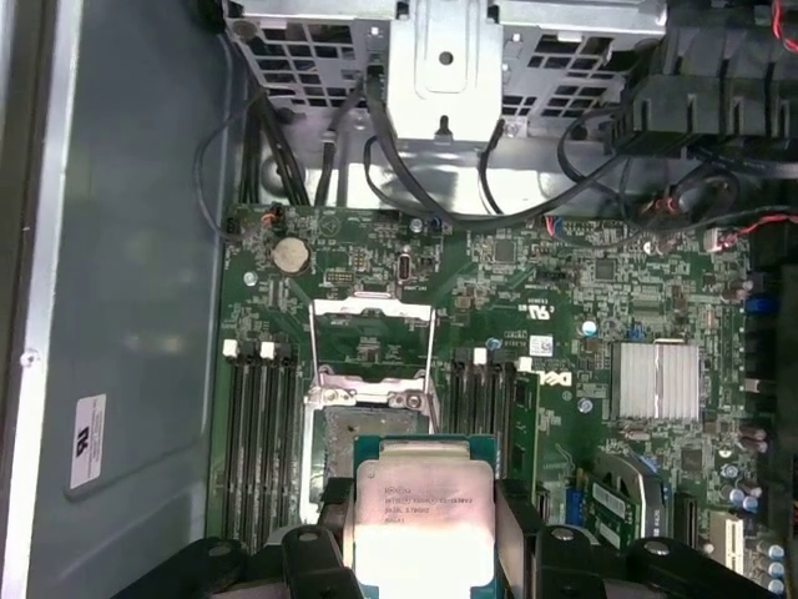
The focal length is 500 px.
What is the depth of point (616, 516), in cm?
22.3
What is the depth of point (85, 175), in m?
0.159
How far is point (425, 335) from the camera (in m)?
0.282
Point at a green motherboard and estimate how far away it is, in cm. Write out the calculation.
Location: (536, 311)
Endpoints: (216, 376), (742, 376)
Span in pixels = 742 - 216 = 526 px
True span ≈ 29.9 cm
Distance from the camera = focal length · true span / span in pixels = 500 · 29.9 / 526 = 28.4 cm
